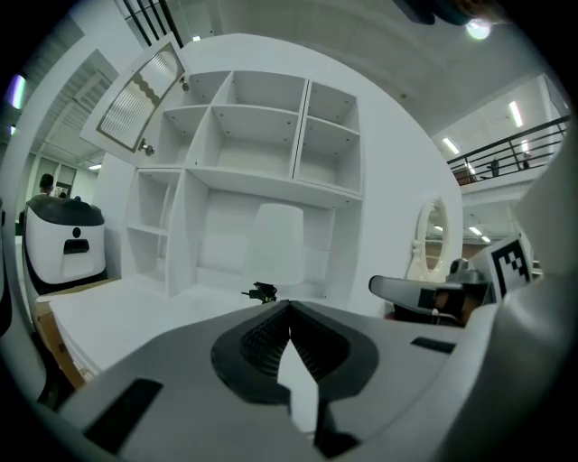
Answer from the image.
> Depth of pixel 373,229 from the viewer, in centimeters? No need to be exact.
roughly 72 centimeters
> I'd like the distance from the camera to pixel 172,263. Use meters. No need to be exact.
roughly 0.41 meters
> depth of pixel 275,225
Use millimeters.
roughly 283 millimeters
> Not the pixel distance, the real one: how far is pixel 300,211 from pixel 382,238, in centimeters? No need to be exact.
roughly 70 centimeters
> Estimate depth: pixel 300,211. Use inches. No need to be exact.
roughly 12 inches
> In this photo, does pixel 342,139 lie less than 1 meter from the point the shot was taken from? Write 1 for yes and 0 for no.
1
